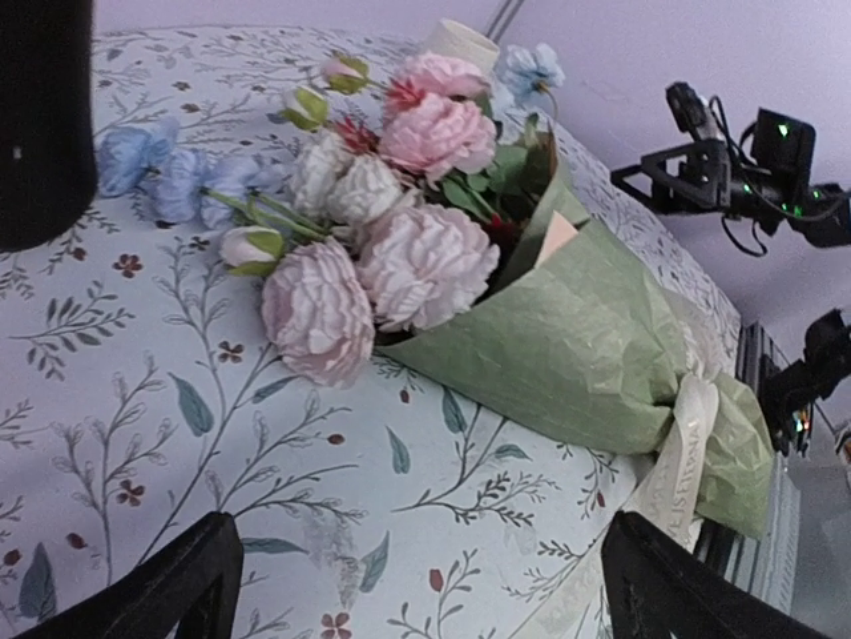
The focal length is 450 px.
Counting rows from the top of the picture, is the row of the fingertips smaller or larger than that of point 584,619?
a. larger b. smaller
b. smaller
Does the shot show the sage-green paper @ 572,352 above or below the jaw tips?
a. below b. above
b. above
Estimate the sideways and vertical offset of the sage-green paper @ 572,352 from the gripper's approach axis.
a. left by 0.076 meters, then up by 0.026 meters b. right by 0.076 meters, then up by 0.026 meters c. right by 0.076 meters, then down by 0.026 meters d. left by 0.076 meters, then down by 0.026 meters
c. right by 0.076 meters, then down by 0.026 meters
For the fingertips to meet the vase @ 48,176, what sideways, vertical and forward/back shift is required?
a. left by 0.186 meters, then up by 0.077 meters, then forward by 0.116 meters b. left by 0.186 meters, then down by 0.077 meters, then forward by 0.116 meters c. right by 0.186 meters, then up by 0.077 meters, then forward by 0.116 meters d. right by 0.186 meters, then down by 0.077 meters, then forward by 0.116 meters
a. left by 0.186 meters, then up by 0.077 meters, then forward by 0.116 meters
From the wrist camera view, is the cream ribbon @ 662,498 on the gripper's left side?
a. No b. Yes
a. No
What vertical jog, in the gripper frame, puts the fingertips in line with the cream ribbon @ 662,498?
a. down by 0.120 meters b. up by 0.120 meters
a. down by 0.120 meters
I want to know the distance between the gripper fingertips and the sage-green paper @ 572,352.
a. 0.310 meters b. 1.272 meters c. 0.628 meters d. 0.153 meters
d. 0.153 meters
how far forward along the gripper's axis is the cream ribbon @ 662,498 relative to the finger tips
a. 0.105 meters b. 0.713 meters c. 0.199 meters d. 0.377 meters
a. 0.105 meters
